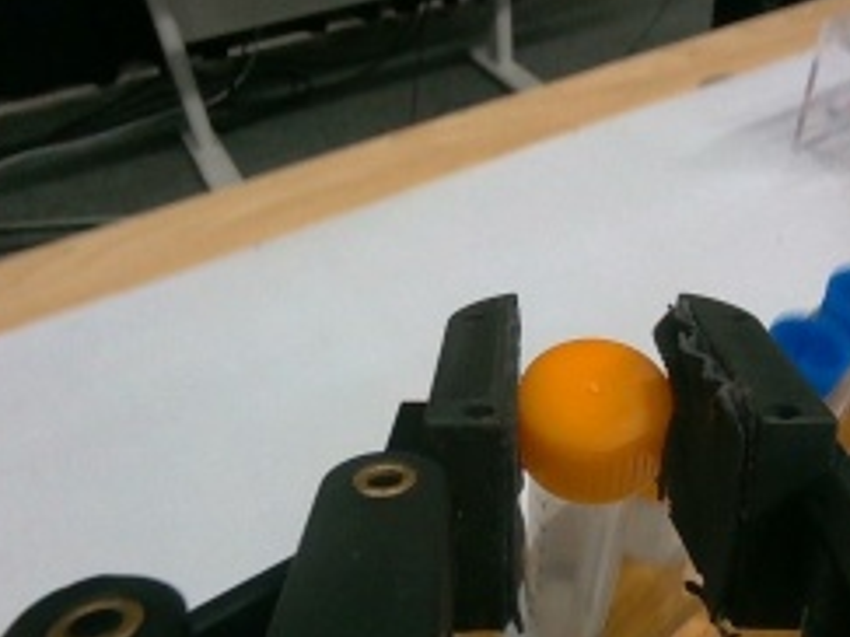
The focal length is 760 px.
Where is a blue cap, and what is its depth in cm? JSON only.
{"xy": [809, 341], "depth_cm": 14.9}
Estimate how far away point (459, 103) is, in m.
1.811
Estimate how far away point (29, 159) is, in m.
1.678
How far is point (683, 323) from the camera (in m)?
0.096
